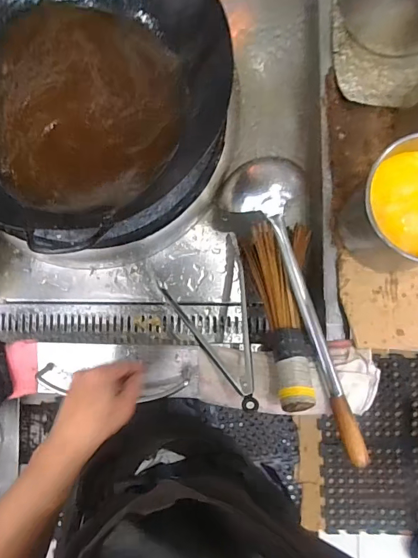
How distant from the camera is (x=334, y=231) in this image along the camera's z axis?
2.298 feet

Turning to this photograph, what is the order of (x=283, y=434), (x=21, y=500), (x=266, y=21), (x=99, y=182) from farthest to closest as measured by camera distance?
(x=283, y=434) → (x=266, y=21) → (x=99, y=182) → (x=21, y=500)

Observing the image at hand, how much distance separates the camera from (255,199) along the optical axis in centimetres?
66.6

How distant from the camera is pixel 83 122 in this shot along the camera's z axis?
605 mm

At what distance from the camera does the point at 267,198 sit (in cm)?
67.5

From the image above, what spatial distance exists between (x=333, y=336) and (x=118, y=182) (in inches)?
16.13

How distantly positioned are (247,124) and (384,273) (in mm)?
348

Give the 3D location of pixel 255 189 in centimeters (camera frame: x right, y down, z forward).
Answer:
(6.6, -13.2, 66.6)

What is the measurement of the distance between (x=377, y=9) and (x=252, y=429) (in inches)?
43.71

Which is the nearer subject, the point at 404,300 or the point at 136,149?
the point at 136,149

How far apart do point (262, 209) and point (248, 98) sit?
9.56 inches

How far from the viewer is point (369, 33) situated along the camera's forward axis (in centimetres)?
72.7

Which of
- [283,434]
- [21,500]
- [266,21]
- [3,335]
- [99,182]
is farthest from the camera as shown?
[283,434]

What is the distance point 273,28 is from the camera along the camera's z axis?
0.806 m

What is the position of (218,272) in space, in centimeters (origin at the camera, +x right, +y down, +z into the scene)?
(1.2, -0.6, 73.0)

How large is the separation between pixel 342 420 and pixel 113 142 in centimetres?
52.4

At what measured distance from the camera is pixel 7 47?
61.1 cm

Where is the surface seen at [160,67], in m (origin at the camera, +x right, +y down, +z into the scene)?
(-0.077, -0.303, 0.632)

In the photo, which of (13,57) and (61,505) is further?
(13,57)

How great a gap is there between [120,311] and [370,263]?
41.7 centimetres

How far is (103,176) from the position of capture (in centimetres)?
58.8

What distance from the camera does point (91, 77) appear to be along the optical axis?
0.623 metres

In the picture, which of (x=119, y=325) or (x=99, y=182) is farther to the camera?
(x=119, y=325)
